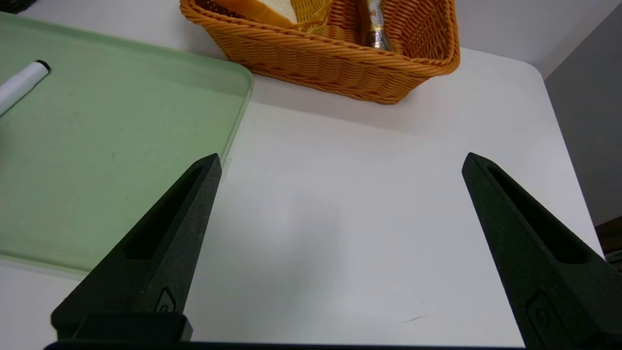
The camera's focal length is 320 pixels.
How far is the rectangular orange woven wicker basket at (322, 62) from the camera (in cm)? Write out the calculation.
Real size ≈ 26.0 cm
Edges: (223, 52), (459, 52)
Size in pixels = 459 − 223 = 236 px
Depth = focal length × real size ÷ size in pixels = 320 × 26.0 ÷ 236 = 35.3 cm
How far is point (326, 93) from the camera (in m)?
0.40
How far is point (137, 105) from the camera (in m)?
0.34
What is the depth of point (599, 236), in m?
0.71
